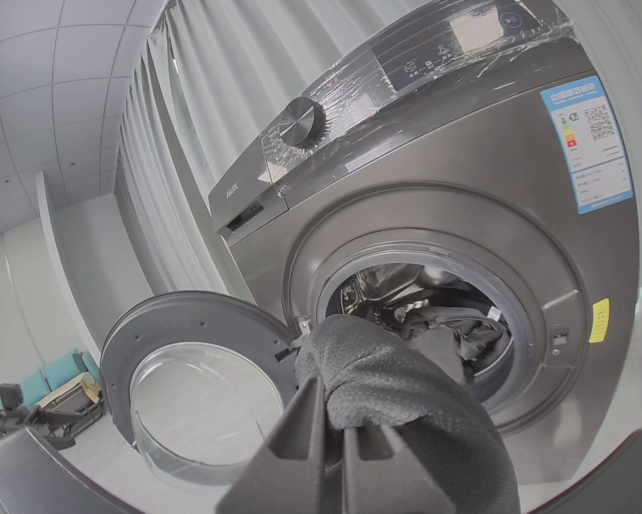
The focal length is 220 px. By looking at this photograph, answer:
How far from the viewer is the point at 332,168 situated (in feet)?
0.80

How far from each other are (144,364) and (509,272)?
55.1 cm

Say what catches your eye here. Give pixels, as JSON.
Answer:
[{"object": "garment", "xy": [414, 392]}]

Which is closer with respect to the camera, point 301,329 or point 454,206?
point 454,206

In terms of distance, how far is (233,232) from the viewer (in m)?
0.41

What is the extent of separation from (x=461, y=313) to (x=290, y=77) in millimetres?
1047

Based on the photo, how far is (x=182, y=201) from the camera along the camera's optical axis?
4.230 ft

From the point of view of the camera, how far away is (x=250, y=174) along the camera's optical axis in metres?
0.32

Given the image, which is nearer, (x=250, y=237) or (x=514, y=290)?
(x=514, y=290)

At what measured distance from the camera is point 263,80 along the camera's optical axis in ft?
2.74

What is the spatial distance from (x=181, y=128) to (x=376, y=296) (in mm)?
1482

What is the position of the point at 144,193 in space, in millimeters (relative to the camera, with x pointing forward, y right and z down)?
(1728, -1668, -596)

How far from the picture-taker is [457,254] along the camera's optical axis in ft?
0.68

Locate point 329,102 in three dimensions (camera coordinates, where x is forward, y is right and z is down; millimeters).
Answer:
(213, 9, -169)

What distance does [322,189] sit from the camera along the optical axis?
262 mm

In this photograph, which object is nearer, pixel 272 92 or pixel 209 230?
pixel 272 92

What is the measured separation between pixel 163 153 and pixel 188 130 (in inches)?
10.79

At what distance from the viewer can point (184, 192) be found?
1.24m
